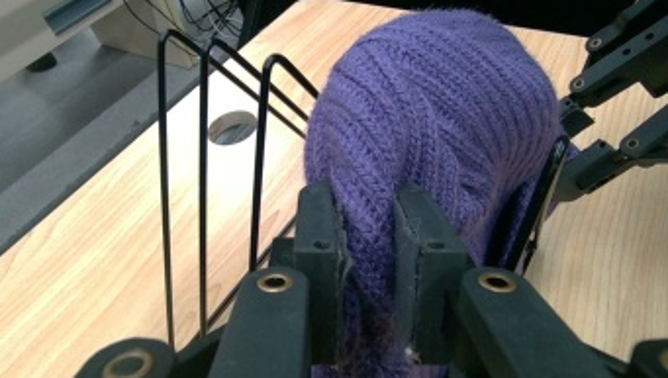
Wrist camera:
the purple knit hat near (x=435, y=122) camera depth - 4.0 inches.
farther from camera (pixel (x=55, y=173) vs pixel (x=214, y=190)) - Pixel (x=55, y=173).
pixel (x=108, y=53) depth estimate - 67.8 inches.
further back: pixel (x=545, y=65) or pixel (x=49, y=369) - Pixel (x=545, y=65).
